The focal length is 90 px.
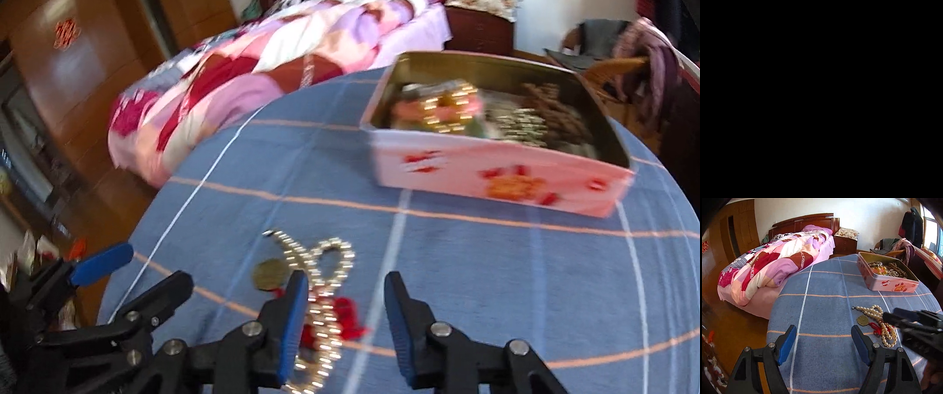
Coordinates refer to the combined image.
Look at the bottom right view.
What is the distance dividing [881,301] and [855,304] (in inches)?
2.74

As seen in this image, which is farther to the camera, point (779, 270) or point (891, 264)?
point (779, 270)

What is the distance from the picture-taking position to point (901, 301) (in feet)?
0.593

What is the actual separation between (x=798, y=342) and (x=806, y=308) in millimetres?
66

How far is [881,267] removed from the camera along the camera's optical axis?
0.219 metres

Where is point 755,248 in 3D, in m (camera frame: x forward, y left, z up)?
(1.253, 1.375, 1.069)

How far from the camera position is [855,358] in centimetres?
11.0

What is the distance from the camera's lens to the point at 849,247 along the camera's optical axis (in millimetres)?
1758

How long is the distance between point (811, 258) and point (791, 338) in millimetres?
630

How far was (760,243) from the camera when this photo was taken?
2215 mm

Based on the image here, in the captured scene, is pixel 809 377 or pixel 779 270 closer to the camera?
pixel 809 377

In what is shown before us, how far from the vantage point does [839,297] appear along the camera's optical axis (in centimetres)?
19.5

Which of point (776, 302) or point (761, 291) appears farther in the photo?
point (761, 291)

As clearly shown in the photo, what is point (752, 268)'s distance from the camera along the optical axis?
51.8 cm

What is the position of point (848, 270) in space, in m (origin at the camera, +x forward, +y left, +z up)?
(0.269, -0.076, 0.099)

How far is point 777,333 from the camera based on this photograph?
0.443 ft

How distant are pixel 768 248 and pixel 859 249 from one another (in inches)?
85.92
